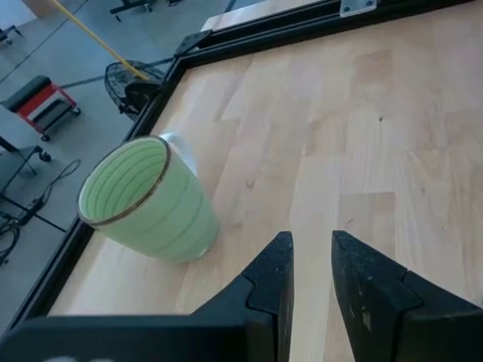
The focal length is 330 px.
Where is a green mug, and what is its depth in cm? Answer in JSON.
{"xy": [143, 202], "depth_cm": 23.1}
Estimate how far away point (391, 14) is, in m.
0.436
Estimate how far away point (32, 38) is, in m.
5.130
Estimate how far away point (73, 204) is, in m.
2.018
